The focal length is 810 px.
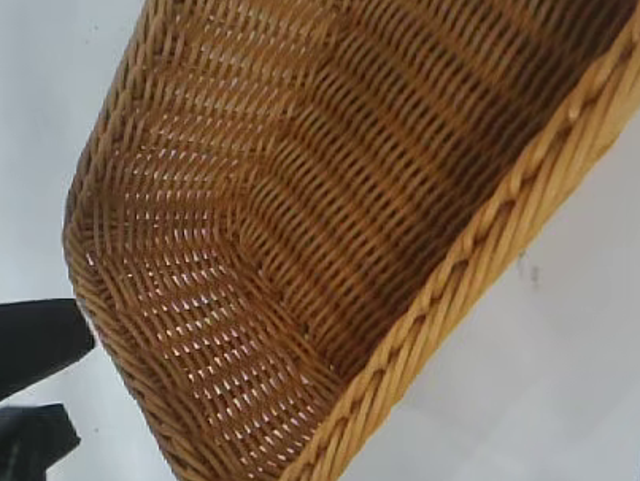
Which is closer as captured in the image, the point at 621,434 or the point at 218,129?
the point at 621,434

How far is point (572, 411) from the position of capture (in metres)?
0.289

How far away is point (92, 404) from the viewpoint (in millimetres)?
519

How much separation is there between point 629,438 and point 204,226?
212 millimetres

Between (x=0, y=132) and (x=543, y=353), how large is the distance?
0.433 meters

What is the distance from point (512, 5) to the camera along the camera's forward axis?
0.301 meters

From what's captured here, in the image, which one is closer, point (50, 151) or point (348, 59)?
point (348, 59)

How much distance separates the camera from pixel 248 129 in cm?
37.1

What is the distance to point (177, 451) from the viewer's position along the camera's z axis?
1.042ft

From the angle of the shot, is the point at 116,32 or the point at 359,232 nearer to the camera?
the point at 359,232

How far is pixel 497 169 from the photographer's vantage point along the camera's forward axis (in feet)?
1.003

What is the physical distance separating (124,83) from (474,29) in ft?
0.461

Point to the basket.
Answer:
(515,210)

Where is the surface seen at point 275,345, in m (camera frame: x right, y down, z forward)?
(-0.020, 0.048, 0.371)

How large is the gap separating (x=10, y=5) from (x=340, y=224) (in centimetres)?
33.3

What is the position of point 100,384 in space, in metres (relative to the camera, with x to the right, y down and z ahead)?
(-0.136, 0.090, 0.512)

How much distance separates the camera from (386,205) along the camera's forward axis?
0.343m

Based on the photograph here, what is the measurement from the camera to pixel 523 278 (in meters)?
0.302
